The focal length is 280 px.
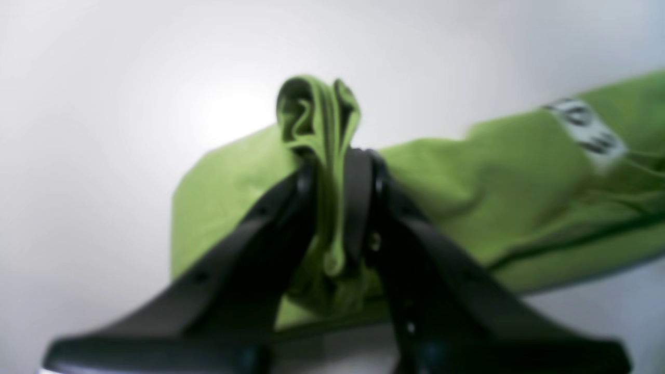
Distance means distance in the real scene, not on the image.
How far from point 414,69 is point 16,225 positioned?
1.031 feet

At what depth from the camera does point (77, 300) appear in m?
0.195

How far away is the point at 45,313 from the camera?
19.7 cm

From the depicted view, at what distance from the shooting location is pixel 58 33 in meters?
0.225

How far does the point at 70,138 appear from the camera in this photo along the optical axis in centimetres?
21.2

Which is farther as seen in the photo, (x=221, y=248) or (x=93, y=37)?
(x=93, y=37)

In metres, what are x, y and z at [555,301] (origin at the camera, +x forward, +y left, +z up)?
(0.163, -0.127, -0.065)

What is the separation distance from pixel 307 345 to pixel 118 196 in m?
0.169

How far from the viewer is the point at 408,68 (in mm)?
190

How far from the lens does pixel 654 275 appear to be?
16.5cm

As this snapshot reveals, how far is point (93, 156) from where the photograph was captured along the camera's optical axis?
0.207 meters

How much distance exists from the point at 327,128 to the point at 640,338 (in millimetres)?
221

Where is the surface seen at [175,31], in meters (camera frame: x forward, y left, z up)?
(0.211, 0.123, 0.120)

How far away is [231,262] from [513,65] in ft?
0.691

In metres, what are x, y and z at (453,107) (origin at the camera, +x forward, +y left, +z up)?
(0.185, -0.076, 0.055)

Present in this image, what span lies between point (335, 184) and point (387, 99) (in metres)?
0.109

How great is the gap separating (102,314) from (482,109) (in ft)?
0.959

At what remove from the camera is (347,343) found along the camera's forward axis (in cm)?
17.8

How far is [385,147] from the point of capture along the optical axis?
180mm

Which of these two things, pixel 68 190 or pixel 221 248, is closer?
pixel 221 248

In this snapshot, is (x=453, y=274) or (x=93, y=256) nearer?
(x=453, y=274)
